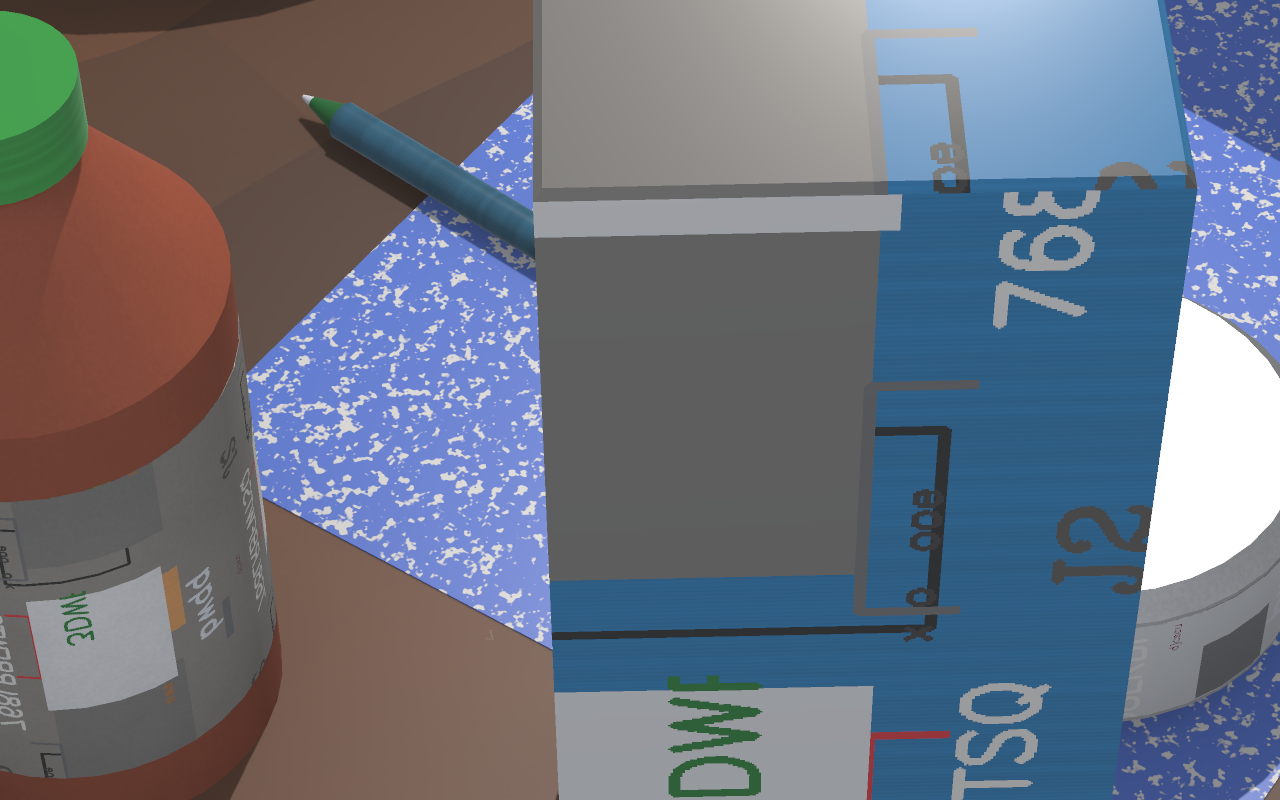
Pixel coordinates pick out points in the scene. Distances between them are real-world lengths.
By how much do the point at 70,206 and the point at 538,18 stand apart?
0.256 metres

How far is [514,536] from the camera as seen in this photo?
0.682 m

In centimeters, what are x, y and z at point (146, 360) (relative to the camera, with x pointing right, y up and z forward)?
(-7.7, 0.6, 56.9)

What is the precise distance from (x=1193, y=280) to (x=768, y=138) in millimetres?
431

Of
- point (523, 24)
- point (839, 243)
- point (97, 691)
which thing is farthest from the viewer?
point (523, 24)

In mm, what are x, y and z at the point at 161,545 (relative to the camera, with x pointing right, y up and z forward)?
(-77, -24, 594)

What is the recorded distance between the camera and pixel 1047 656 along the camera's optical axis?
0.348m

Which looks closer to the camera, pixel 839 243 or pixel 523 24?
pixel 839 243

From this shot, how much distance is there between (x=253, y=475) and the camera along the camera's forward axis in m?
0.618

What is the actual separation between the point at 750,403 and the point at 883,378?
0.012m

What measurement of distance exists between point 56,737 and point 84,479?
6.4 centimetres

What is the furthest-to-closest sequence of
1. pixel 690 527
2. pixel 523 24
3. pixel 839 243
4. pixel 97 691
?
pixel 523 24 > pixel 97 691 > pixel 690 527 > pixel 839 243

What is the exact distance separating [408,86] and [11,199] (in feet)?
0.726

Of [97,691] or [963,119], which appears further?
[97,691]

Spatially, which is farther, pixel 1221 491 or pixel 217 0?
pixel 217 0

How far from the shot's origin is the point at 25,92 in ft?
1.809

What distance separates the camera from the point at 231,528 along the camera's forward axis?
61.0 cm

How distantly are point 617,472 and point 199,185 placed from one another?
432mm

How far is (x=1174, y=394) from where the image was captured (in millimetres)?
657

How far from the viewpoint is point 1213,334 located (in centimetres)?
66.7

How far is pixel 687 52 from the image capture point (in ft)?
1.029

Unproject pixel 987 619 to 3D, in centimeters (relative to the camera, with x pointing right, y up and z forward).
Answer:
(3.3, -2.1, 34.4)

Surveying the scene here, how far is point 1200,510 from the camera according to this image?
63.8 centimetres
